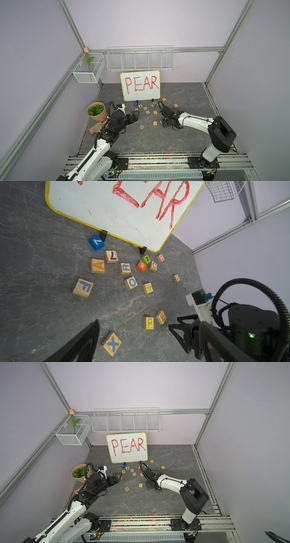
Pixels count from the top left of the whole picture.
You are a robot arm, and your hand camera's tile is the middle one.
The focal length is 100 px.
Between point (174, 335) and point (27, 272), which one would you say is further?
point (174, 335)

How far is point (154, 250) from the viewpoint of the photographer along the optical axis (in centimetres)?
42.9

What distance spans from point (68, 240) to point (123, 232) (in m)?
0.145

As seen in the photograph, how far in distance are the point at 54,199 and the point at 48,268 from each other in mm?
140

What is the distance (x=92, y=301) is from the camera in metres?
0.236

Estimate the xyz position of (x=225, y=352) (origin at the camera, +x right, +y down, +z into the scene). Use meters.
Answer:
(0.048, 0.047, 0.062)

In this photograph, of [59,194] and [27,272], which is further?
[59,194]

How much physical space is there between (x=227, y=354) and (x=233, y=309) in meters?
0.185

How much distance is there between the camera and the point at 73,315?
0.673 ft

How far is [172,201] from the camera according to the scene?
0.324 metres

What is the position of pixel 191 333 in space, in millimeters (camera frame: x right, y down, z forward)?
(111, 144, 248)

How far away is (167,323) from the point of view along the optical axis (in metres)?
0.376

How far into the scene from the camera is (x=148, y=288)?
0.351 metres

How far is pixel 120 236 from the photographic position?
33.0cm

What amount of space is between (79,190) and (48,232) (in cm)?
11.0

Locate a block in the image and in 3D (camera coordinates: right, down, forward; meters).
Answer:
(97, 265), at (-0.124, -0.011, 0.258)

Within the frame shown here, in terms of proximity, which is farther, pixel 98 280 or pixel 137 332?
pixel 137 332

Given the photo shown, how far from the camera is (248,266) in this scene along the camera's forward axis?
0.641 metres
